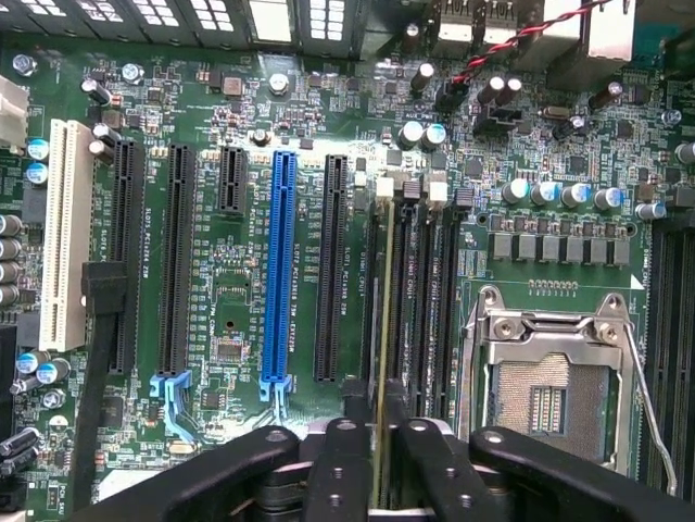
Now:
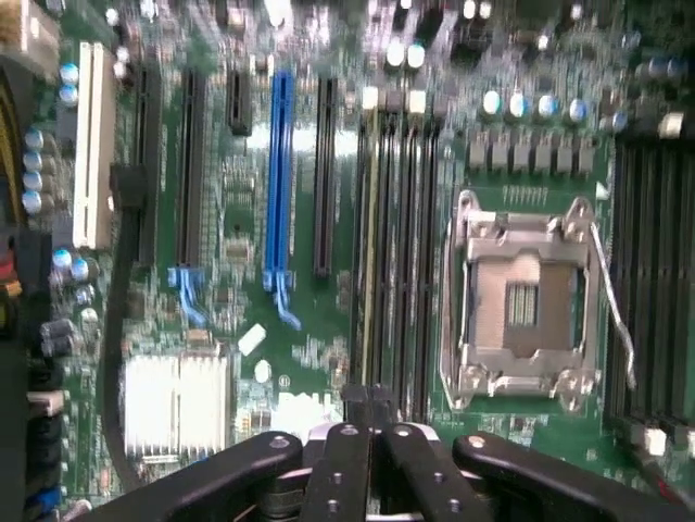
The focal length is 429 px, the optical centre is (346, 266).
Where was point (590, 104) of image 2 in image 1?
[625, 188]
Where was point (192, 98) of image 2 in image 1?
[181, 178]
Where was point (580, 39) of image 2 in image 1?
[615, 115]
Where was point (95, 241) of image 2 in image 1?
[65, 342]
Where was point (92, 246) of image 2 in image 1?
[62, 348]
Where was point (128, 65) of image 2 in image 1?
[107, 141]
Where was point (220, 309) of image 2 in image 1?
[210, 416]
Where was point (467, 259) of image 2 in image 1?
[488, 360]
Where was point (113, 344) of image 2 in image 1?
[85, 459]
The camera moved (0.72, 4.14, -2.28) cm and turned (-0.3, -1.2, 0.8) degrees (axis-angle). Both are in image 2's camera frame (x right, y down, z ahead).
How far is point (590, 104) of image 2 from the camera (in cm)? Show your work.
Match in image 1: (625, 188)
Lens distortion: small
Corrected for the turn = (625, 188) rotated by (0.3, 1.2, -0.8) degrees = (637, 181)
Parallax in y = 181 - 104 = 77 px
Pixels from centre = 181 - 266 = -85 px
Depth = (focal length * move down - pixels from centre * move ahead) / parallax = (429 * 4.14 - (-85) * (-2.28)) / 77 = (1776.06 - 193.8) / 77 = 1582.26 / 77 = 20.5 cm
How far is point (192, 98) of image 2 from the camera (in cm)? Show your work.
Match in image 1: (181, 178)
Lens distortion: small
Corrected for the turn = (181, 178) rotated by (0.3, 1.2, -0.8) degrees = (190, 179)
Parallax in y = 179 - 98 = 81 px
Pixels from centre = 179 - 266 = -87 px
Depth = (focal length * move down - pixels from centre * move ahead) / parallax = (429 * 4.14 - (-87) * (-2.28)) / 81 = (1776.06 - 198.36) / 81 = 1577.7 / 81 = 19.5 cm
